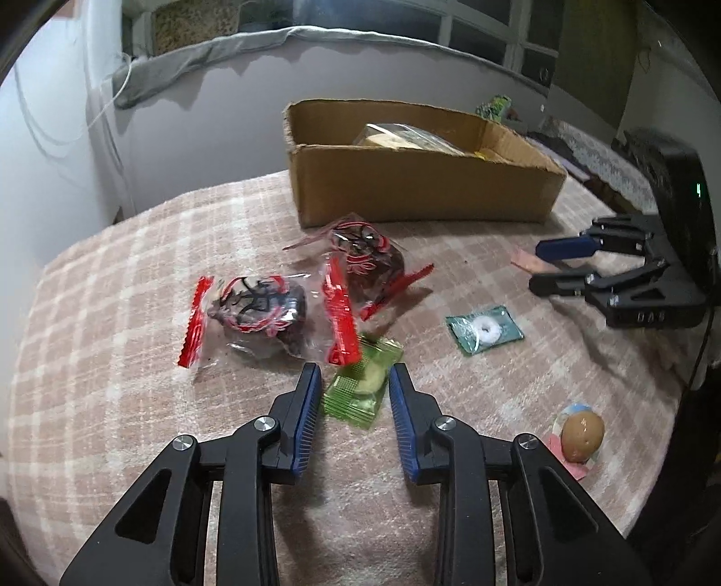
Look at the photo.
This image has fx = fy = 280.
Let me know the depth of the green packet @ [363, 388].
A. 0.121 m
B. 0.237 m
A
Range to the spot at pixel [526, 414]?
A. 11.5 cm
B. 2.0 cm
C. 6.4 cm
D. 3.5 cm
A
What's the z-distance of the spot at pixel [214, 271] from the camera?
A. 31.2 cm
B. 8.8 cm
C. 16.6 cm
C
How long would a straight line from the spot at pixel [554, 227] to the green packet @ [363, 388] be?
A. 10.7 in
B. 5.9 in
A
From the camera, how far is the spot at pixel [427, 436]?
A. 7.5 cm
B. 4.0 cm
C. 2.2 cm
A
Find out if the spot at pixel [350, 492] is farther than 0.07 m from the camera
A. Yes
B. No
A
